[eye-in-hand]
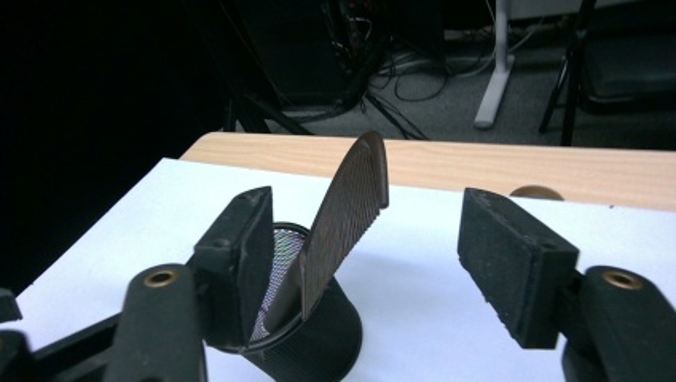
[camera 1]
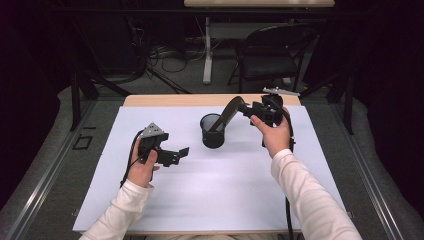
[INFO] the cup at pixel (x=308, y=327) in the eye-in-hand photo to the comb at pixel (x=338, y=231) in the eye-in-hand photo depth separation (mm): 51
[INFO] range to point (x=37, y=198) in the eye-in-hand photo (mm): 1014
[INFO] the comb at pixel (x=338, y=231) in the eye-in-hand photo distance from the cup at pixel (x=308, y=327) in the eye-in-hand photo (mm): 83
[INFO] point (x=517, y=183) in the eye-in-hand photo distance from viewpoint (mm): 354
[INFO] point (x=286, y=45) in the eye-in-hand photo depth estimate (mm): 1537
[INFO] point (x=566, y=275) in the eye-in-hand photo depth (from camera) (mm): 68
